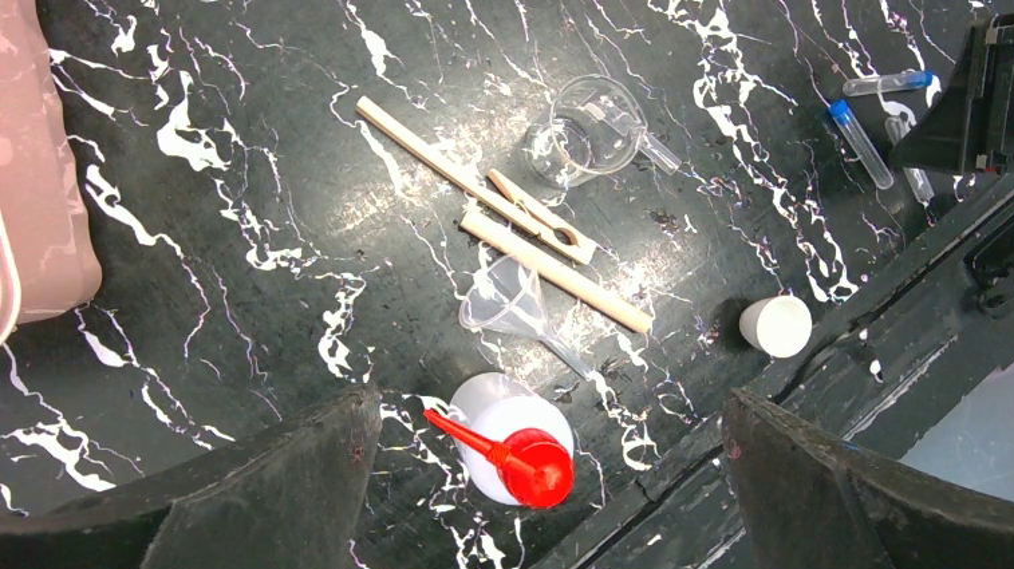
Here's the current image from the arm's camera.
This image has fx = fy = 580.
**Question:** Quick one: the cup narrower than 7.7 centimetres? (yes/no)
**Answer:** Yes

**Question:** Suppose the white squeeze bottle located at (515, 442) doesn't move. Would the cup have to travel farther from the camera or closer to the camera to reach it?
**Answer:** closer

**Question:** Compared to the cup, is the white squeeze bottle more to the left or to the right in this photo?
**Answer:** left

